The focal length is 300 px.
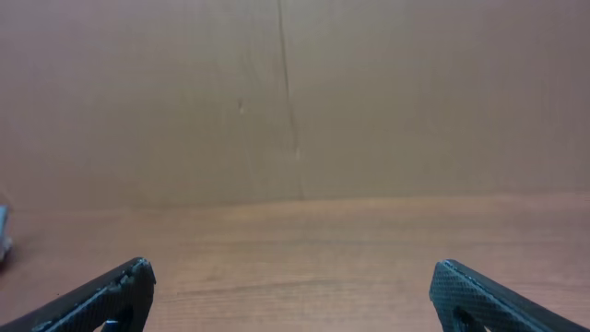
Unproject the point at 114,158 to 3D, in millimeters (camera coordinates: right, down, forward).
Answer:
(-420, -16, 703)

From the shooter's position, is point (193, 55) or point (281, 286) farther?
point (193, 55)

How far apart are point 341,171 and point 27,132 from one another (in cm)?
75.5

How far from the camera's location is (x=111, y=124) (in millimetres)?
671

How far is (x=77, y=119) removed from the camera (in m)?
0.681

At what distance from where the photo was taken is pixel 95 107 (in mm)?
661

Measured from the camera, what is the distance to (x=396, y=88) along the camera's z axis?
54.7 cm

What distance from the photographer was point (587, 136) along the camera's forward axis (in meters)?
0.523

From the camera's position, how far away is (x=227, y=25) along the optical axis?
21.83 inches

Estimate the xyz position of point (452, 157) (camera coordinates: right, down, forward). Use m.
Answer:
(0.308, -0.015, 0.574)

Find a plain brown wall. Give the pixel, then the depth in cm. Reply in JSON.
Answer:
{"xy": [295, 92], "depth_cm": 58.0}

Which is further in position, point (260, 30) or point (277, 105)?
point (277, 105)

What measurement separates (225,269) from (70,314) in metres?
0.427

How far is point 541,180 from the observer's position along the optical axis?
561mm

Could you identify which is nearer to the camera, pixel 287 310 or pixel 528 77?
pixel 287 310

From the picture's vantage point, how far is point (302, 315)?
0.358 m

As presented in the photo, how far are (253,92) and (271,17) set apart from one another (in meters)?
0.141

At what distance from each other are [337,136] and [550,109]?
0.372 meters
